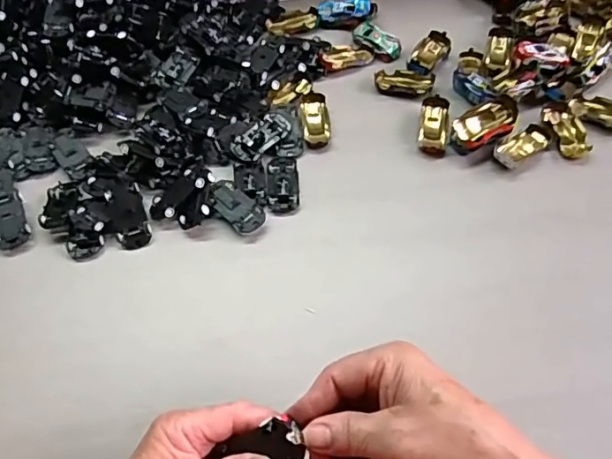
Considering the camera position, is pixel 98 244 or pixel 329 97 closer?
pixel 98 244

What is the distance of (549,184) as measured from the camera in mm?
494

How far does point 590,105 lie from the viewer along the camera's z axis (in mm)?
528

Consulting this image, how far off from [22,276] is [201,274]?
0.528 feet

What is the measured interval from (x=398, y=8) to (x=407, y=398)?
0.529m

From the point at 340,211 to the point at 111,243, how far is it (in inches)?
8.24

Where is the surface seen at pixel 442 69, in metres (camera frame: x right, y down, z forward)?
(0.152, -0.178, 0.584)

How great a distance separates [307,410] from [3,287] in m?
0.320

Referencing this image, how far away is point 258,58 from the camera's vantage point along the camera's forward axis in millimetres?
590

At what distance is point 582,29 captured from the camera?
1.917ft

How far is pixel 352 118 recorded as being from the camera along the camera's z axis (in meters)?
0.542

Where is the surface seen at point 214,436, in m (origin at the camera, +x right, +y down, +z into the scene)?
(-0.054, 0.121, 0.307)

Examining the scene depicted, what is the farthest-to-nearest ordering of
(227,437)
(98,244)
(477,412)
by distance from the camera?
(98,244) → (227,437) → (477,412)

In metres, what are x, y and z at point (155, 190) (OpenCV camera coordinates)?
(-0.143, -0.037, 0.499)

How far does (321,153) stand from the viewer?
0.525 m

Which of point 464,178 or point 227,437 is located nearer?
point 227,437

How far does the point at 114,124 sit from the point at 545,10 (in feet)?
1.633

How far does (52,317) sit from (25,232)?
0.088 m

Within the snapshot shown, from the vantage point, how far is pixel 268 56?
59.0 cm

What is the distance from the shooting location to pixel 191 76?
1.884 ft

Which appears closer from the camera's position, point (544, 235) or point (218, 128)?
point (544, 235)

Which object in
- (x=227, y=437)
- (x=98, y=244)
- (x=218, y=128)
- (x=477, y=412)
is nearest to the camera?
(x=477, y=412)

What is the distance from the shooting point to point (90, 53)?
0.537 metres
